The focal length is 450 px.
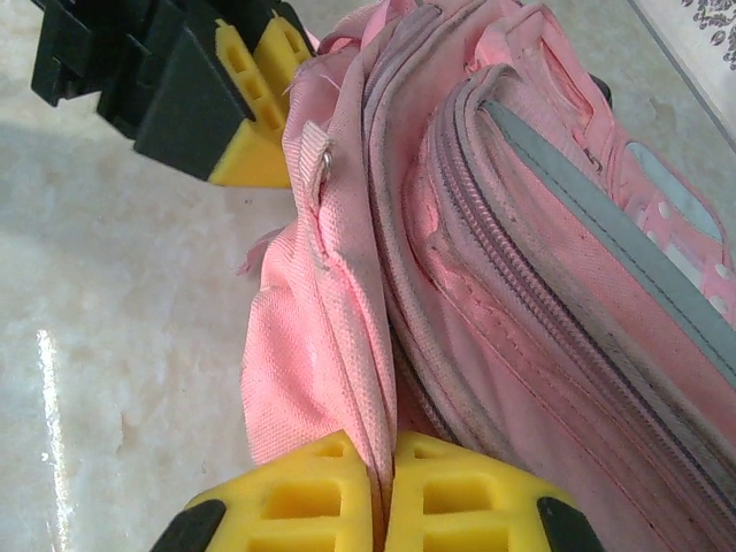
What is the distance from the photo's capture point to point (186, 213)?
34.3 cm

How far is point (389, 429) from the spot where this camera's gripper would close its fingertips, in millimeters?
17

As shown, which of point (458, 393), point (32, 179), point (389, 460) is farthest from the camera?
point (32, 179)

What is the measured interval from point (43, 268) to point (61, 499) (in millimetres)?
151

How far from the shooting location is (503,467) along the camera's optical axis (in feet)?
0.237

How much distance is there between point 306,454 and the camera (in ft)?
0.255

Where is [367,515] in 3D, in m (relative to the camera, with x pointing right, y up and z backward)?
(0.000, -0.032, -0.061)

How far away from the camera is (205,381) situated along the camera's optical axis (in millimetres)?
299

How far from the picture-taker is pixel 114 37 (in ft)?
0.523

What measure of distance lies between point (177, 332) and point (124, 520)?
11.5 centimetres

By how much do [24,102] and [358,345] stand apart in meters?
0.415

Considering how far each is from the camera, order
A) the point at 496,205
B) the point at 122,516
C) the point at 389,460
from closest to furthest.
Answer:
the point at 389,460, the point at 496,205, the point at 122,516

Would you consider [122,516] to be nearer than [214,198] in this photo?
Yes

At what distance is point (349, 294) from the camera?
0.085 meters

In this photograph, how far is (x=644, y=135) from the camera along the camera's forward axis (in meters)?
0.464

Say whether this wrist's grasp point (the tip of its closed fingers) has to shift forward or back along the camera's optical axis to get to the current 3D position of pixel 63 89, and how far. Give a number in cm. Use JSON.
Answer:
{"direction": "forward", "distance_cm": 7.5}

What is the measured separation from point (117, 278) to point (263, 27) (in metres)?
0.207

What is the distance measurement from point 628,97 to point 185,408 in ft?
1.716

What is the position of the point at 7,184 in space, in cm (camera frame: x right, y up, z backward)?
(-26.4, 7.1, -32.7)

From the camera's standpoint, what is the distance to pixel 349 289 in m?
0.086

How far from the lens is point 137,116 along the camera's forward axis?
18.5cm

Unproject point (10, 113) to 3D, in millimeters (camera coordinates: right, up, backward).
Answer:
(-279, 131, -349)

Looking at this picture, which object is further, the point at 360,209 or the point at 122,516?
the point at 122,516

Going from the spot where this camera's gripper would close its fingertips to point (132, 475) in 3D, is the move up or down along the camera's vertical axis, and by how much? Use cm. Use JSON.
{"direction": "down", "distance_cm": 8.3}

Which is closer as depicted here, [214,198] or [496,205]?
[496,205]

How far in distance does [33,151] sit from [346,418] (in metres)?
0.381

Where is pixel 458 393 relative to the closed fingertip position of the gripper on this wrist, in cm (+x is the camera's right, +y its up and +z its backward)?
(1.9, 1.1, -0.3)
